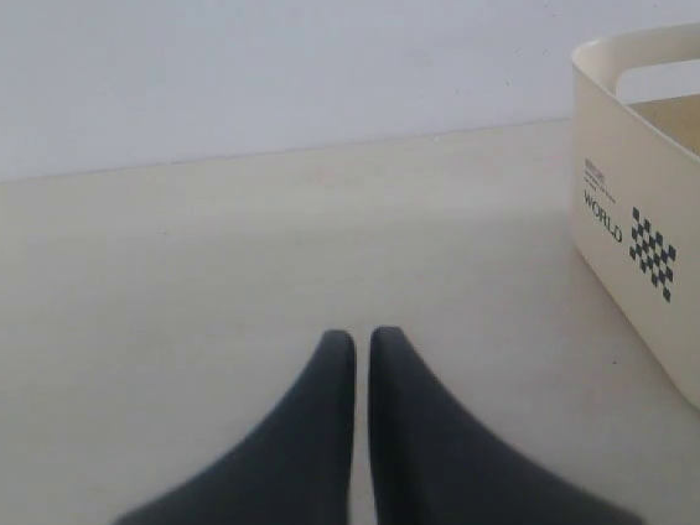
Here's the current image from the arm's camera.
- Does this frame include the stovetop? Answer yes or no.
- No
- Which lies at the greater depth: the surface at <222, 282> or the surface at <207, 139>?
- The surface at <207, 139>
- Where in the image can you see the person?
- This image doesn't seem to have a person in it.
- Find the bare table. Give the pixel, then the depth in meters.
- <155, 277>, 0.514 m
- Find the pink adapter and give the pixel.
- I can't see the pink adapter here.
